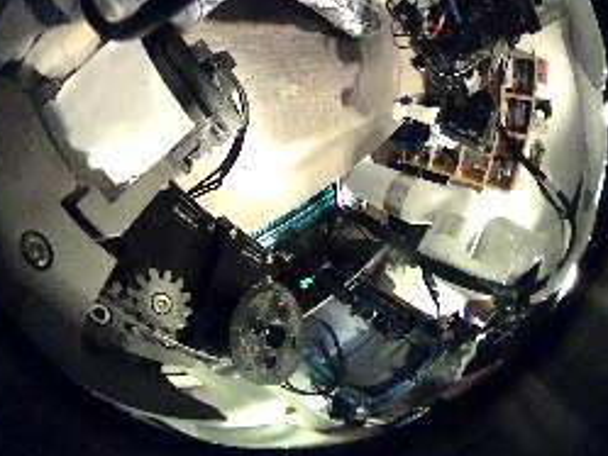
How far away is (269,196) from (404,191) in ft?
0.907

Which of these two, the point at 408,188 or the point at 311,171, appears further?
the point at 408,188

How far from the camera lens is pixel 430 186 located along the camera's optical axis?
348 millimetres

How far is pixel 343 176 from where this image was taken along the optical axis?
0.457 metres

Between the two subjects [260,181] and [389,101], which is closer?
[260,181]

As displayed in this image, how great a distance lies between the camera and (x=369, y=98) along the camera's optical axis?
25.5 cm

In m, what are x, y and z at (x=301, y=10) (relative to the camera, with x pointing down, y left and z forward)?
(-0.226, -0.007, 0.104)

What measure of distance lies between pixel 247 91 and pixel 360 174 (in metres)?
0.347

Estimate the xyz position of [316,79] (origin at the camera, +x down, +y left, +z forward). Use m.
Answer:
(-0.173, -0.021, 0.174)

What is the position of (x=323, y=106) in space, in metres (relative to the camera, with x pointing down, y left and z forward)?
(-0.153, -0.030, 0.206)

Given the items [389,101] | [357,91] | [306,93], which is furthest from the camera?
[389,101]

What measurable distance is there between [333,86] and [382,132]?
0.180 m

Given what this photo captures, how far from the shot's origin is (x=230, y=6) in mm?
70

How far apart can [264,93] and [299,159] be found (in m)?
0.102

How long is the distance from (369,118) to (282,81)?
0.197 m

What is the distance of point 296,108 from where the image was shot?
18.5 centimetres

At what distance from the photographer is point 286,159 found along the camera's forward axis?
0.224m

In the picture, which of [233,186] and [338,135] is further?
[338,135]

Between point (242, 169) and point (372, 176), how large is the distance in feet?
1.036

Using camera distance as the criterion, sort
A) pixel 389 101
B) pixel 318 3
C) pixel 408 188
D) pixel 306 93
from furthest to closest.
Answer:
pixel 408 188, pixel 389 101, pixel 306 93, pixel 318 3

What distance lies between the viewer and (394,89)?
28.7 centimetres

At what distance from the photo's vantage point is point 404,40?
0.232 meters

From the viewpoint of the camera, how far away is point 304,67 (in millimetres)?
154
